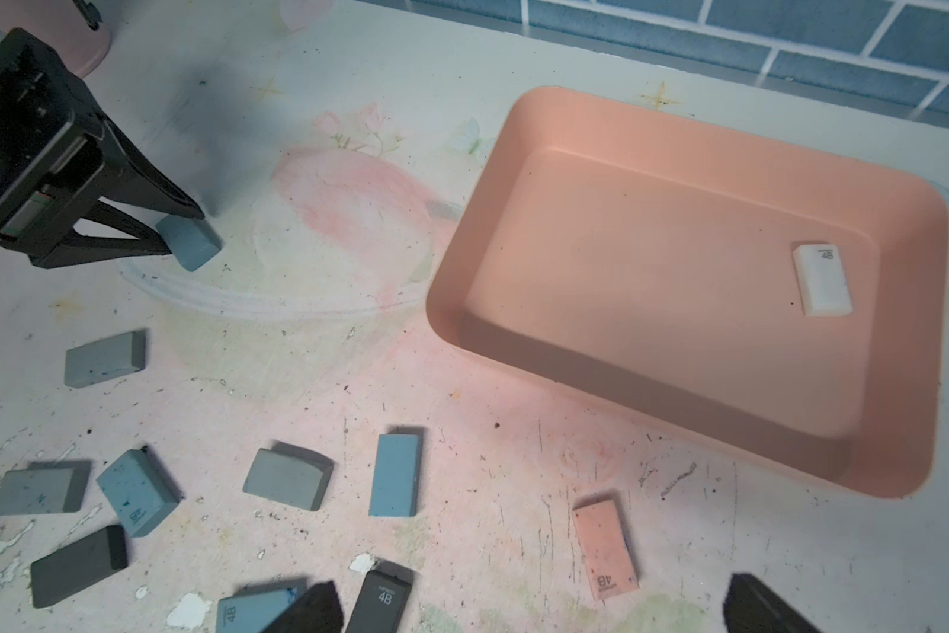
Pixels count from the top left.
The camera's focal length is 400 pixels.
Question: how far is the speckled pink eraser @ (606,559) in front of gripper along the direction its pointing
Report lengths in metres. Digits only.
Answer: 0.09

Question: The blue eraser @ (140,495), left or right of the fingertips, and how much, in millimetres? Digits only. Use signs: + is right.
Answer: -230

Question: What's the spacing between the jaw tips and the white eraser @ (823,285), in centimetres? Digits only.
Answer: 27

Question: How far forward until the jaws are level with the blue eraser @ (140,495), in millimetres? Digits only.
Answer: 117

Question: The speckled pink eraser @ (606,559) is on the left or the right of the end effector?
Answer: right

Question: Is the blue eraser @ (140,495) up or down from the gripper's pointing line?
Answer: down

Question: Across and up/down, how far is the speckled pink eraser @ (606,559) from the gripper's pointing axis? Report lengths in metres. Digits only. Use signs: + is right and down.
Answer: (0.05, 0.10)

